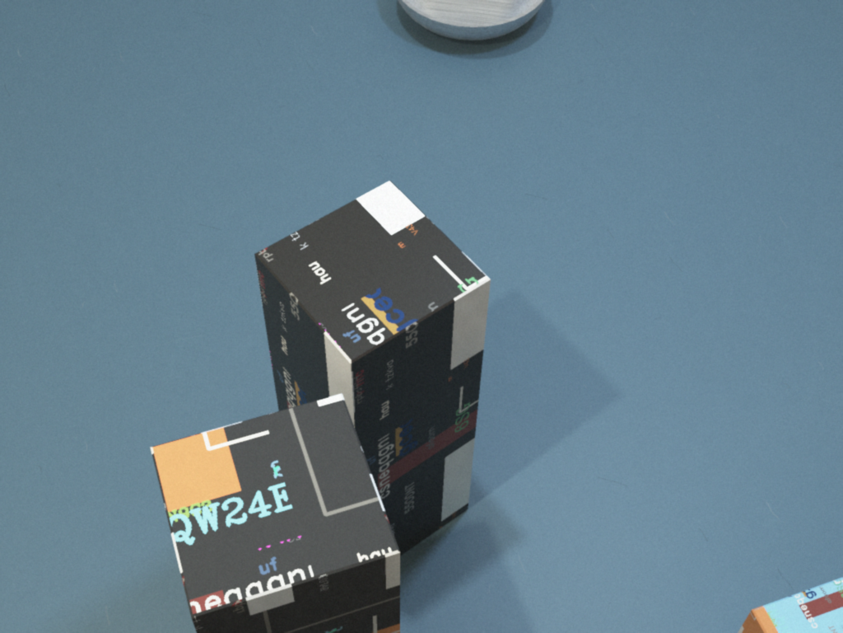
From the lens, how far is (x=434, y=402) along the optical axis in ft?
1.681

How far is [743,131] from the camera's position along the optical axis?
2.642ft

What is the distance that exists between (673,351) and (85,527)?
0.349m

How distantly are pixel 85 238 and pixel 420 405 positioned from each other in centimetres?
32.7

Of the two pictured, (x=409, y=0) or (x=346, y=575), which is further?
(x=409, y=0)

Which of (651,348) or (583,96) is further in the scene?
(583,96)

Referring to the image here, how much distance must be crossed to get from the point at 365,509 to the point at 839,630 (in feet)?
0.733

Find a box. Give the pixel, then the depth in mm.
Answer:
(384,346), 451 mm

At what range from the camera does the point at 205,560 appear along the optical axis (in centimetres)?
39.3

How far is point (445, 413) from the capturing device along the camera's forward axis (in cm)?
52.7

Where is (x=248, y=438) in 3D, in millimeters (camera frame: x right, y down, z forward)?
(-63, 44, 421)

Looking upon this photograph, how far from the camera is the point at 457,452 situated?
0.565 m

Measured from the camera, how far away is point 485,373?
2.233 feet

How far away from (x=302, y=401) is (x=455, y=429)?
7.4 cm

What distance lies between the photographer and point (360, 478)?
16.23 inches

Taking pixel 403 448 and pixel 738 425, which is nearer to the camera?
pixel 403 448

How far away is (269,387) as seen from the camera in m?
0.673

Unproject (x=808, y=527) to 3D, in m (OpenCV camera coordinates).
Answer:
(0.207, 0.113, 0.624)
